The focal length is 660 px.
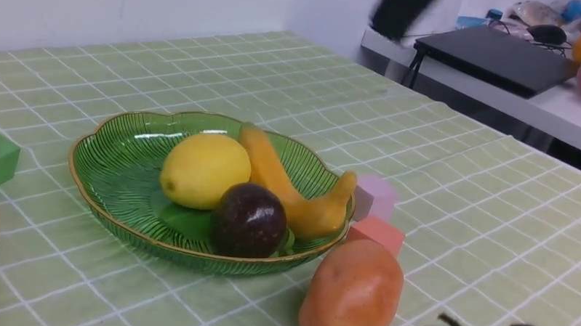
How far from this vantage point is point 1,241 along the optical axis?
1.481 feet

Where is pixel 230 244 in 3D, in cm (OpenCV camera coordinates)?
(-4.5, 6.2, 49.4)

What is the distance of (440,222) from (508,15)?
1.198m

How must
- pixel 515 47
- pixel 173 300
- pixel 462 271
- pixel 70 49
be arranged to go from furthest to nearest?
pixel 515 47 > pixel 70 49 > pixel 462 271 > pixel 173 300

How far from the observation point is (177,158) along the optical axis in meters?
0.548

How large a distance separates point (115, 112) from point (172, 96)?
0.324 ft

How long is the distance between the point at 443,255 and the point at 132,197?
0.965ft

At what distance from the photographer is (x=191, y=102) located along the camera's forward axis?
30.83 inches

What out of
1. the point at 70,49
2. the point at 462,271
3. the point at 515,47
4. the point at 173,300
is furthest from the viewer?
the point at 515,47

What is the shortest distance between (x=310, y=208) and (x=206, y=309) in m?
0.133

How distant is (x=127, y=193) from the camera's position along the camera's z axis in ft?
1.791

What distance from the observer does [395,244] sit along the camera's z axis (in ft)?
1.805

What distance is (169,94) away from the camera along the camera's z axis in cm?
78.8

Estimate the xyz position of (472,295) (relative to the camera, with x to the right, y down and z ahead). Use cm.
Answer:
(15.6, 11.5, 57.9)

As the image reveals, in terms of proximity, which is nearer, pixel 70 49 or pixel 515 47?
pixel 70 49

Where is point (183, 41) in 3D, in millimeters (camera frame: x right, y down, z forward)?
(-159, -182, 981)

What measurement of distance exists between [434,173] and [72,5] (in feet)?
1.592

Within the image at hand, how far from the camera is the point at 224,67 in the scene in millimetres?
922

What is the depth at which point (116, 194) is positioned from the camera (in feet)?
1.763

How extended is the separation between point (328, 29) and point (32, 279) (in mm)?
903

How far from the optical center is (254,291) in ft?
1.604

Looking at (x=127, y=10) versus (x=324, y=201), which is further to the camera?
(x=127, y=10)
